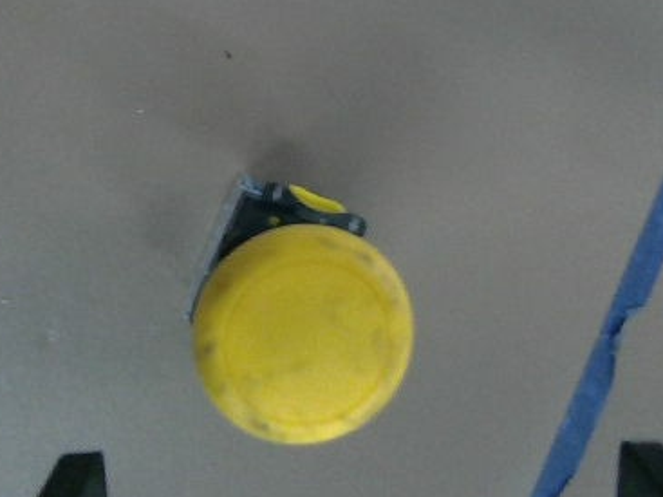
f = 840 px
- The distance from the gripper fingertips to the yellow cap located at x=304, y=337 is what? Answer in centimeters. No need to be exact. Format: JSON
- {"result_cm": 3}
